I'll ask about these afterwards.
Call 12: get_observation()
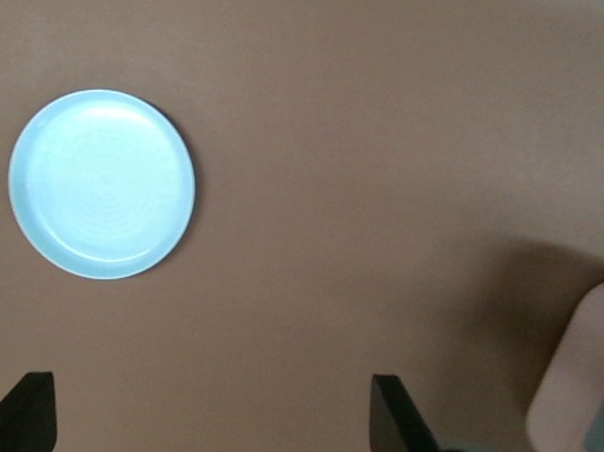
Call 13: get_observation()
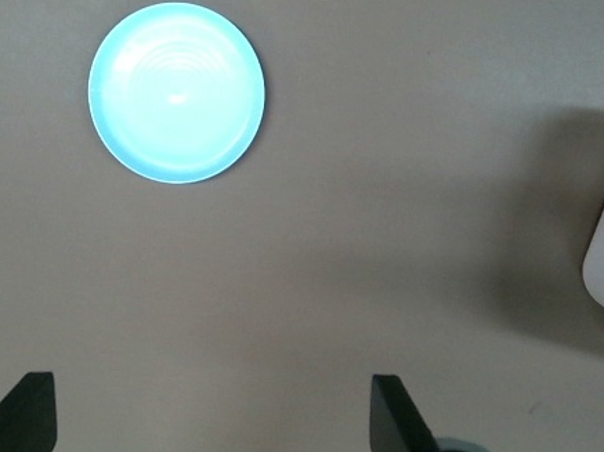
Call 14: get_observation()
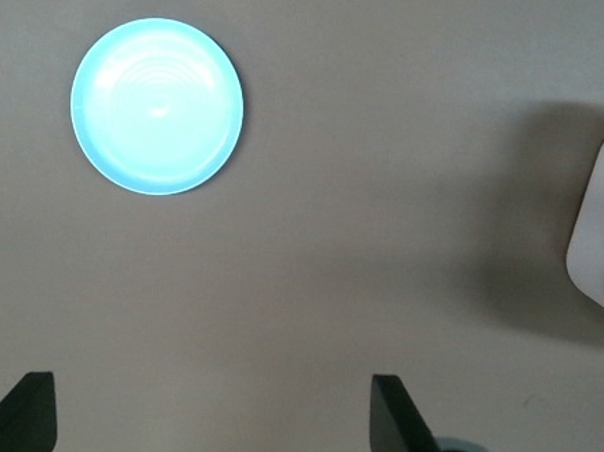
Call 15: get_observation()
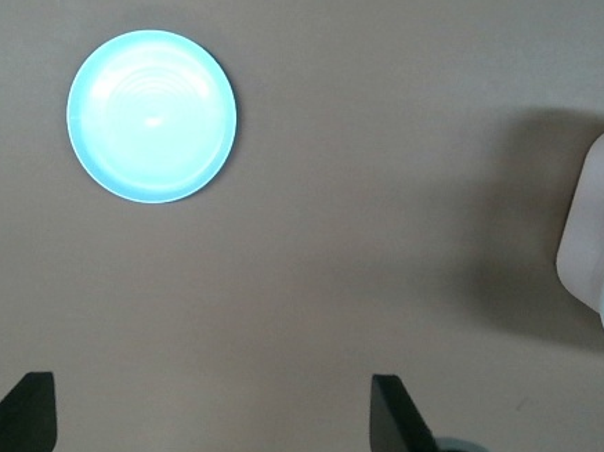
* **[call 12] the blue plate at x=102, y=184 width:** 18.7cm
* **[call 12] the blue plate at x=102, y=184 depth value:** 53.1cm
